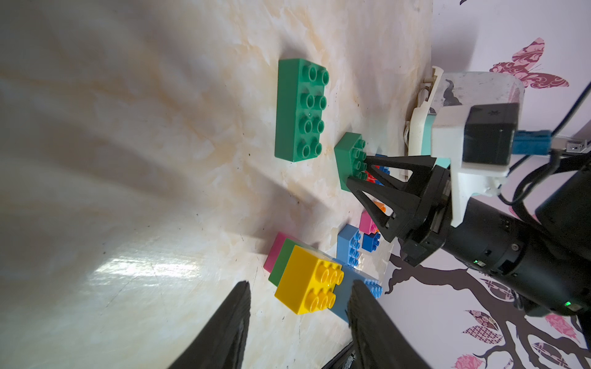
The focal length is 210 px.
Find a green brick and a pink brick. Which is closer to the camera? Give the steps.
Green brick: at (302, 80), depth ≈ 13.3 cm
Pink brick: at (368, 227), depth ≈ 34.8 cm
Comparison: 13.3 < 34.8
Answer: green brick
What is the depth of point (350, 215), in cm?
31.2
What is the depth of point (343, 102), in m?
0.218
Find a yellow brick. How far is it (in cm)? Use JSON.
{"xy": [312, 274], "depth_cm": 12.1}
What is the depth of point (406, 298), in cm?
71.9
